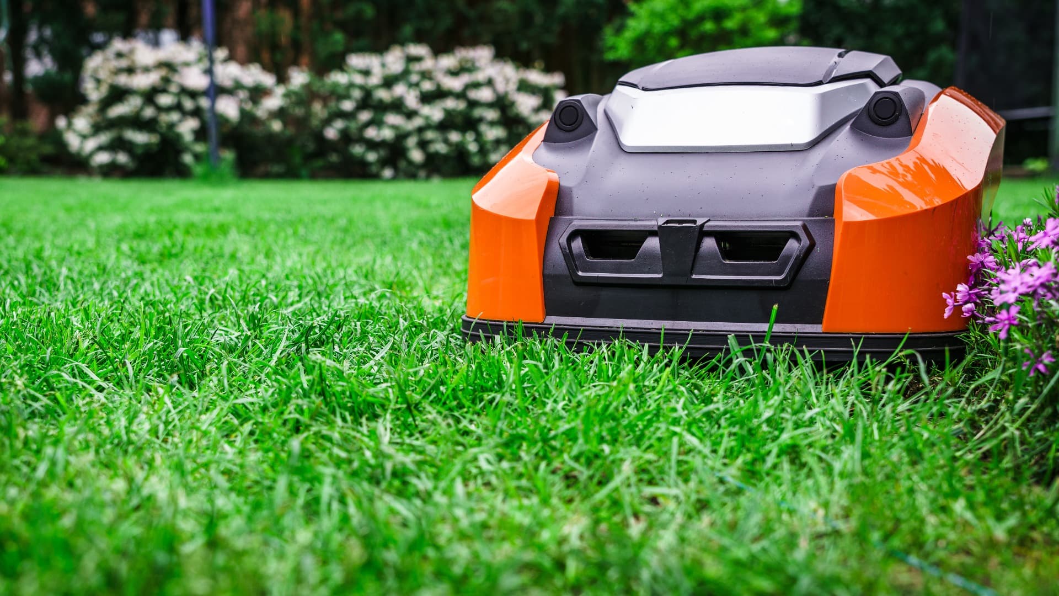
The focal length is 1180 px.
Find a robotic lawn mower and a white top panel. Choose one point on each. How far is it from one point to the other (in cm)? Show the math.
Robotic lawn mower: pixel (738, 208), depth ≈ 94.3 cm
White top panel: pixel (733, 117), depth ≈ 97.6 cm
Difference across the image ≈ 7.8 cm
Depth difference = 97.6 − 94.3 = 3.3 cm
Total distance = √(difference across the image² + depth difference²) = √(7.8² + 3.3²) = 8.5 cm
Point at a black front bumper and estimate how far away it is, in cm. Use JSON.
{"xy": [719, 338], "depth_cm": 94.0}
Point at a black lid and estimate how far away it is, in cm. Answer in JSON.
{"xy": [766, 69], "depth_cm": 101.3}
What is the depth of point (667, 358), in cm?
94.2
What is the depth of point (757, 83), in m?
0.999
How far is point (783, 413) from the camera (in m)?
0.848
